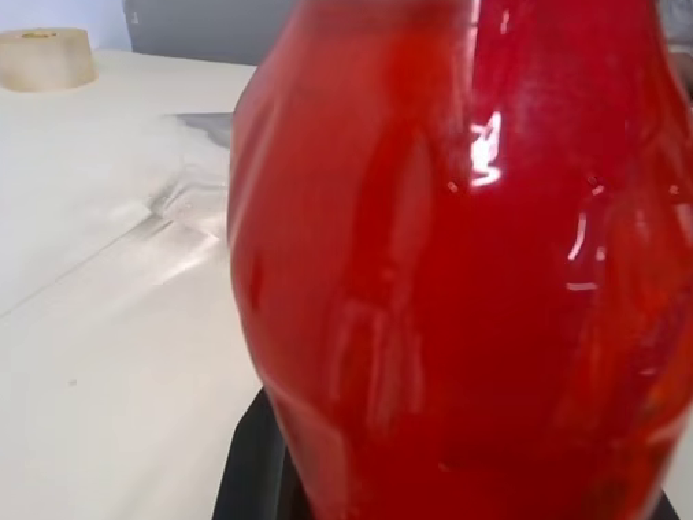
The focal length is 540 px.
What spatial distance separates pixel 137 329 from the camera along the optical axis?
23.0 centimetres

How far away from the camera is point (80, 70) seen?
1.867 feet

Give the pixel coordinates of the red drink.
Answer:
[470,278]

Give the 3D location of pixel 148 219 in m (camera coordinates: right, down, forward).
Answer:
(-0.112, -0.023, 0.307)

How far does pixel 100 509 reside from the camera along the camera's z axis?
161 mm

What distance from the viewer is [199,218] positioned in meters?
0.292

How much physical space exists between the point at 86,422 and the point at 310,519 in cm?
15.5

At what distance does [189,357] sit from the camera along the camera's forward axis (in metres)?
0.216

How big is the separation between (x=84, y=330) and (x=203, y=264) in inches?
2.49

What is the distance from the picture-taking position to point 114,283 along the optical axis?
258mm

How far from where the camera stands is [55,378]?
0.678ft

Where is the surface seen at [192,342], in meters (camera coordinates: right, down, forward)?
(-0.064, 0.034, 0.223)

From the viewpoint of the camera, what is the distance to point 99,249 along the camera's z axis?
283mm
